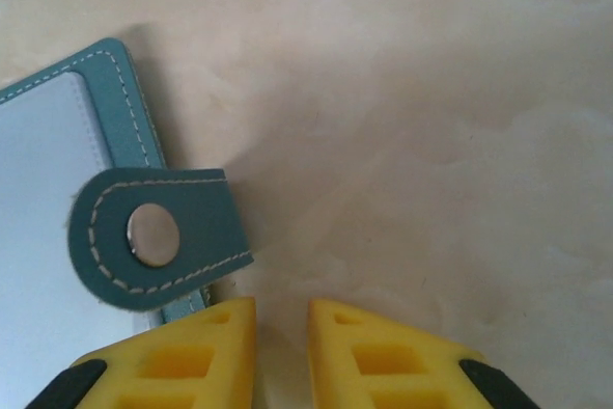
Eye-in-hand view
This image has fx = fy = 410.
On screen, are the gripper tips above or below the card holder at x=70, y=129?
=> below
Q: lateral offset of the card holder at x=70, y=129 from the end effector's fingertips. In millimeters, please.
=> left by 54
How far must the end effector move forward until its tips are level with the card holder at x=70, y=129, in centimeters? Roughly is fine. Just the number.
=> 3
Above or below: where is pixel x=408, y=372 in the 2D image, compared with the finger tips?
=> below
